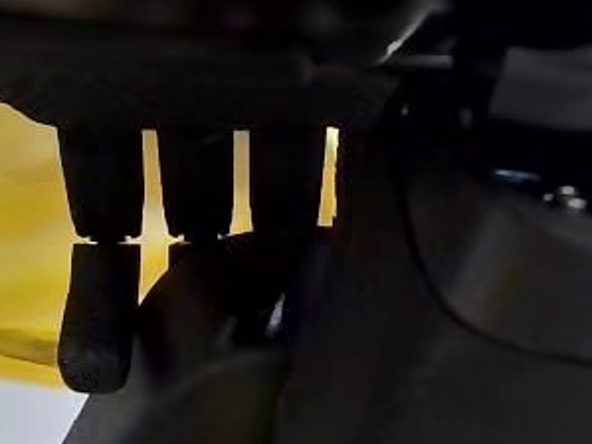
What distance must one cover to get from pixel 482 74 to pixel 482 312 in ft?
0.081

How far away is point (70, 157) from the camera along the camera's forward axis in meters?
0.122

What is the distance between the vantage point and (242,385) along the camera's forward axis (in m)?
0.101

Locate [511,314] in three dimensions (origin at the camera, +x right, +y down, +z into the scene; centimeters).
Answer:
(2.2, 0.9, 6.2)

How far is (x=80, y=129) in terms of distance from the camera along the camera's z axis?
0.116 meters

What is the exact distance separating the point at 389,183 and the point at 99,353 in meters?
0.070

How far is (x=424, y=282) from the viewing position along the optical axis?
2.69 inches

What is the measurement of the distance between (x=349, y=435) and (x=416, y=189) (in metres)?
0.033

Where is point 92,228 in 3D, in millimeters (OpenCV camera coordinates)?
(-45, 2, 128)

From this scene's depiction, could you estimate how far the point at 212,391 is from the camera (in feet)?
0.334

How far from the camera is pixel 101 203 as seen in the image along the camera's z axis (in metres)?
0.126

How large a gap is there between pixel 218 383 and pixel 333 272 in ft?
0.111

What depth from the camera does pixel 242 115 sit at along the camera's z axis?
2.97 inches

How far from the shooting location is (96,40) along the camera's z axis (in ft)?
0.199

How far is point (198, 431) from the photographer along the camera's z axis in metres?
0.105

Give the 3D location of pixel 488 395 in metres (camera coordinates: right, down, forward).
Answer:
(0.020, 0.018, 0.065)

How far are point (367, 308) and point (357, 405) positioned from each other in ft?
0.041
